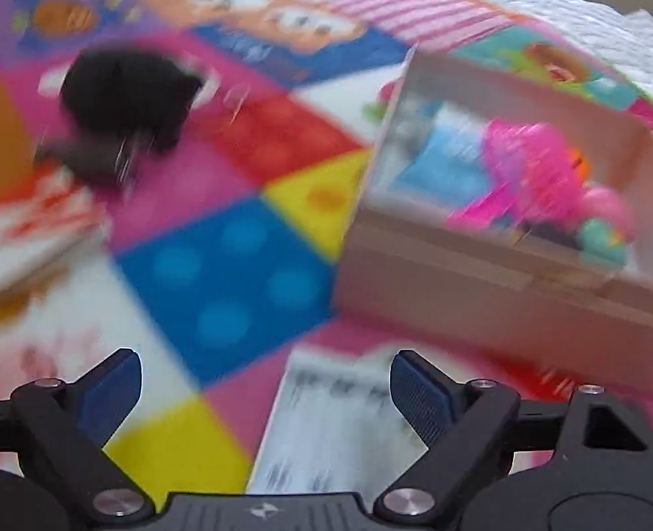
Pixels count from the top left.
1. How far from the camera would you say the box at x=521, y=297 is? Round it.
Approximately 0.19 meters.
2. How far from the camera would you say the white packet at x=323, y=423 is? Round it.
Approximately 0.19 meters.
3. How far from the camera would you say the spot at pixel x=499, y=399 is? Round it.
Approximately 0.09 meters.
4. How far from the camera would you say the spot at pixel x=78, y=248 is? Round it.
Approximately 0.23 meters.
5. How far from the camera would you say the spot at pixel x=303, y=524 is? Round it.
Approximately 0.05 meters.
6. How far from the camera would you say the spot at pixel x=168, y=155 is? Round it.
Approximately 0.31 meters.
